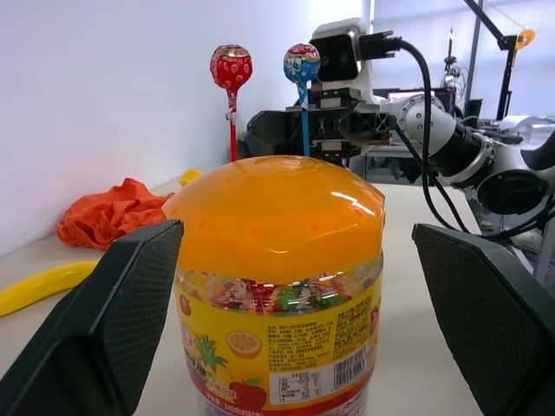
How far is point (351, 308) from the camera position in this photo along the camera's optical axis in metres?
0.155

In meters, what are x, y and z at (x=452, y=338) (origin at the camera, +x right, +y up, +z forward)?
(0.042, -0.031, 0.080)

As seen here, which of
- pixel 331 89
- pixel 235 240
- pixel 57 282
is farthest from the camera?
pixel 57 282

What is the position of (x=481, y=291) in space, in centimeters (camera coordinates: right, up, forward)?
(4.3, -1.7, 7.0)

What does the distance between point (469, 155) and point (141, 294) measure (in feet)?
1.222

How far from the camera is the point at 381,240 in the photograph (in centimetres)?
16.7

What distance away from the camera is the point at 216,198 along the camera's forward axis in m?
0.167

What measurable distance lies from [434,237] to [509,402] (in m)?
0.041

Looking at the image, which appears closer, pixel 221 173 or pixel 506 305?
pixel 506 305

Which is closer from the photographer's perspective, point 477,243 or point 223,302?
point 477,243

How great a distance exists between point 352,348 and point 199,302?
3.00 inches

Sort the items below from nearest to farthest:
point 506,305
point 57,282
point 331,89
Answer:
point 506,305 → point 331,89 → point 57,282

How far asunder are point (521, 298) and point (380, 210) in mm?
113

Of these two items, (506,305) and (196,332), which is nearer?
(506,305)

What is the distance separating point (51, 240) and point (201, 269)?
2.117 ft

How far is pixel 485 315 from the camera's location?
0.224 ft

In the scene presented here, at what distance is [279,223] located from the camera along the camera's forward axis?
15.0 cm

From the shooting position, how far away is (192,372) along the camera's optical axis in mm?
186

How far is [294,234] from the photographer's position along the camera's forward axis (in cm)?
14.7

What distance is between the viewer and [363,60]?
0.921 ft

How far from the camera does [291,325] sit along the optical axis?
0.480 ft

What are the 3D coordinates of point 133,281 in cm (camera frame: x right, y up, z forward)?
(-2.8, -1.4, 6.7)

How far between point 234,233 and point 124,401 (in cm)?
8.9
